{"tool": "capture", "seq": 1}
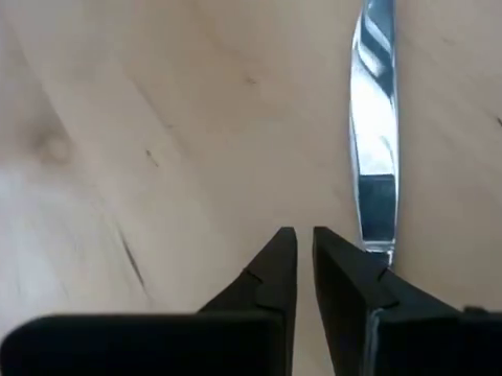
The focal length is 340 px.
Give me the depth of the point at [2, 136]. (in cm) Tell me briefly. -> 20.8 centimeters, roughly.
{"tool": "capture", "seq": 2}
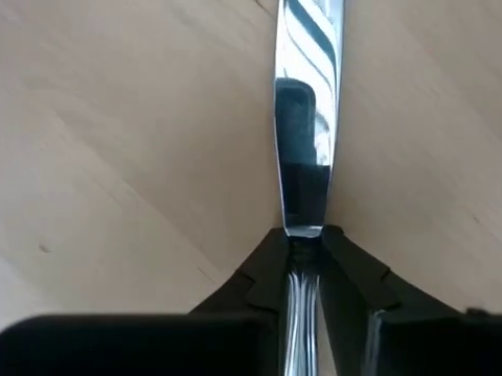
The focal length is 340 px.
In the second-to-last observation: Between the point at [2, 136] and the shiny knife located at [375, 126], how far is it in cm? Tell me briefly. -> Approximately 21.0 centimeters.
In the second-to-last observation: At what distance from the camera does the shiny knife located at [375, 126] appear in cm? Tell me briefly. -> About 13.2 centimeters from the camera.
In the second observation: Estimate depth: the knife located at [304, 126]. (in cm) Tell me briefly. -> 9.7 centimeters.
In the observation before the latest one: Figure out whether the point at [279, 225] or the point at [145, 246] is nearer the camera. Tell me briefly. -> The closer one is the point at [279, 225].
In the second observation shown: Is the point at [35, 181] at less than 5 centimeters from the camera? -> nope
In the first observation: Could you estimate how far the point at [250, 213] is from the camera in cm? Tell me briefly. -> 15.2 centimeters.
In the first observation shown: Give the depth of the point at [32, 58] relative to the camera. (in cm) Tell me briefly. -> About 20.4 centimeters from the camera.
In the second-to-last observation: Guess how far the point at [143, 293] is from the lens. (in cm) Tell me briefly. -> It's 16.8 centimeters away.
